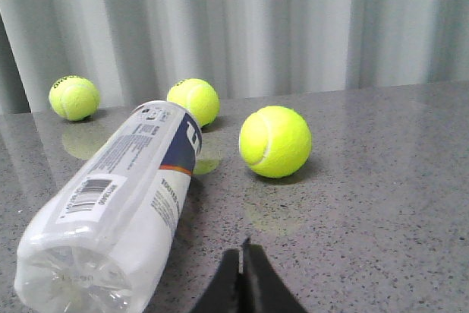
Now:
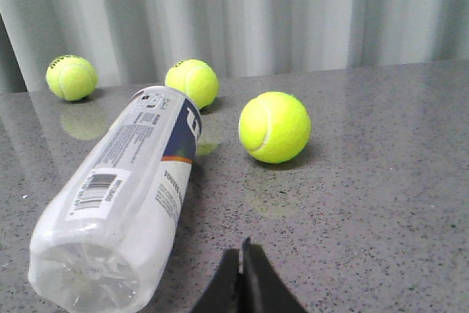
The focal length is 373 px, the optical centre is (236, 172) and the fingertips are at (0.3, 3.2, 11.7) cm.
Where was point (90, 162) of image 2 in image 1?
[86, 169]
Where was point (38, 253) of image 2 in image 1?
[25, 257]
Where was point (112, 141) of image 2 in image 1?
[110, 150]
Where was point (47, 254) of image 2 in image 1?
[35, 259]
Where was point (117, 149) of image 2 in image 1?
[114, 156]
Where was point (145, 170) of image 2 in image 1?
[142, 176]
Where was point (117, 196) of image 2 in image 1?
[111, 200]
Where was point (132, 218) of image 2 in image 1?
[126, 222]
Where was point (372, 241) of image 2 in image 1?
[377, 254]
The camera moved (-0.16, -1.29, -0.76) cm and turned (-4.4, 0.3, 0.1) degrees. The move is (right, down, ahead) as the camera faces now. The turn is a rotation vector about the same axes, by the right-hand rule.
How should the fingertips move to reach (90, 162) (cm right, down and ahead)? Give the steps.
Match in image 1: (86, 169)
Lens distortion: small
Corrected for the turn = (86, 169) rotated by (4.4, -0.3, -0.1) degrees = (83, 141)
Parallax in y = 141 - 162 = -21 px
Pixels from centre = 141 - 172 = -31 px
Depth = (focal length · move down - pixels from centre · move ahead) / parallax = (373 · (-1.29) - (-31) · (-0.76)) / (-21) = (-481.17 - 23.56) / (-21) = -504.73 / (-21) = 24.0 cm
Right of the camera = (x - centre x) · depth / focal length = (90 - 236) · 24.0 / 373 = -9.4 cm
Down from the camera = (y - centre y) · depth / focal length = (162 - 172) · 24.0 / 373 = -0.6 cm
Offset = (right, down, depth) - fingertips = (-9.4, -0.6, 24.0) - (0.3, 3.2, 11.7) = (-9.7, -3.8, 12.3) cm
Between the fingers? no
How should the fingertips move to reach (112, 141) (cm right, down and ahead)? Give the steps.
Match in image 1: (110, 150)
Lens distortion: small
Corrected for the turn = (110, 150) rotated by (4.4, -0.3, -0.1) degrees = (107, 121)
Parallax in y = 121 - 141 = -20 px
Pixels from centre = 121 - 172 = -51 px
Depth = (focal length · move down - pixels from centre · move ahead) / parallax = (373 · (-1.29) - (-51) · (-0.76)) / (-20) = (-481.17 - 38.76) / (-20) = -519.93 / (-20) = 26.0 cm
Right of the camera = (x - centre x) · depth / focal length = (112 - 236) · 26.0 / 373 = -8.6 cm
Down from the camera = (y - centre y) · depth / focal length = (141 - 172) · 26.0 / 373 = -2.2 cm
Offset = (right, down, depth) - fingertips = (-8.6, -2.2, 26.0) - (0.3, 3.2, 11.7) = (-8.9, -5.4, 14.3) cm
Between the fingers? no
